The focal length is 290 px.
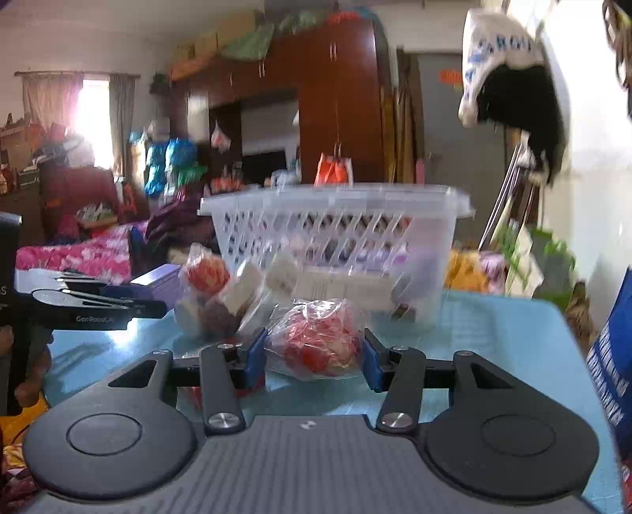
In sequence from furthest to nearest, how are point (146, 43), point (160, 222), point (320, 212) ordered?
point (146, 43) → point (160, 222) → point (320, 212)

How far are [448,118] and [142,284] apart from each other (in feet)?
8.912

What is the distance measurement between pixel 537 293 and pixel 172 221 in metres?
1.495

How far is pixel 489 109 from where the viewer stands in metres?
0.928

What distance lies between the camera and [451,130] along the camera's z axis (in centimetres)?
222.0

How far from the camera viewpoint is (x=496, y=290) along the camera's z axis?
0.857 meters

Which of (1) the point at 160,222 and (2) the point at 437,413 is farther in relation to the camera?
(1) the point at 160,222

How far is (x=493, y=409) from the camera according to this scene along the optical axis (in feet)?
0.173

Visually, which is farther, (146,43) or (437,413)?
(146,43)

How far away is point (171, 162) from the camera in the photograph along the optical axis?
2845 mm

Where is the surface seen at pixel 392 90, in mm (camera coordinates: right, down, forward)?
(748, -1645, 2371)

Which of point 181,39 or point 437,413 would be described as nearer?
point 437,413

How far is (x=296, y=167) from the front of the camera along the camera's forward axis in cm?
283.6

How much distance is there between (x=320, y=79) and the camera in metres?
2.266

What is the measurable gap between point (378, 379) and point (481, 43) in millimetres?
1368

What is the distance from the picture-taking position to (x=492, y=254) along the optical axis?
1017 mm

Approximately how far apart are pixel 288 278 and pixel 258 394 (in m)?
0.091

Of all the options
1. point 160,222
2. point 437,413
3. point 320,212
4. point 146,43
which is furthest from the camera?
point 146,43

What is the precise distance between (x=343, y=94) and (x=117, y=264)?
2.165m

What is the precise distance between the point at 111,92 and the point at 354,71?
116.44 inches

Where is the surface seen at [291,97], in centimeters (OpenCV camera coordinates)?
(-22.1, -172.4, 269.1)

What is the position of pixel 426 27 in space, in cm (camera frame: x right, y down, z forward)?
(113.6, -236.8, 207.4)

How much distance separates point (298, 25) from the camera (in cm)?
213.5
